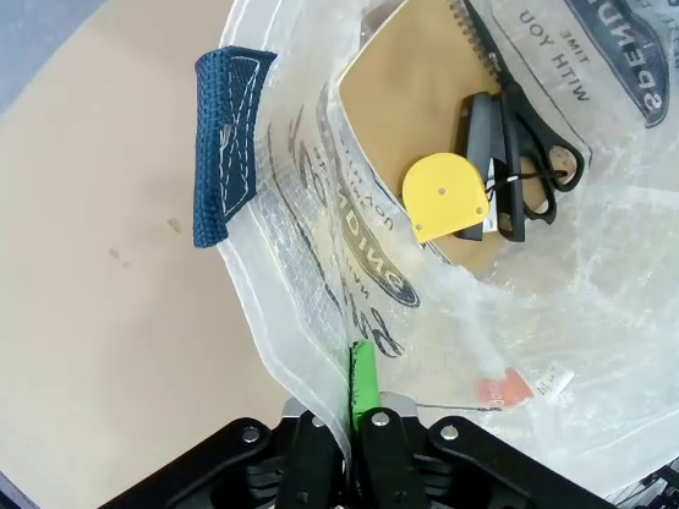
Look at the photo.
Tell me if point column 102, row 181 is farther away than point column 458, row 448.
Yes.
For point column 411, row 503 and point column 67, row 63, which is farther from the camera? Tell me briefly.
I'd go with point column 67, row 63.
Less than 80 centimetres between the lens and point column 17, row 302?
Yes.
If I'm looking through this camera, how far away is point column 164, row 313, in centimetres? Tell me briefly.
I'd say 34.0 centimetres.
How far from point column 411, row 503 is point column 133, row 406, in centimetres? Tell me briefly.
Straight line: 34.5 centimetres.
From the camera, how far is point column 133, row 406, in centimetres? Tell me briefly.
Around 34.4 centimetres.
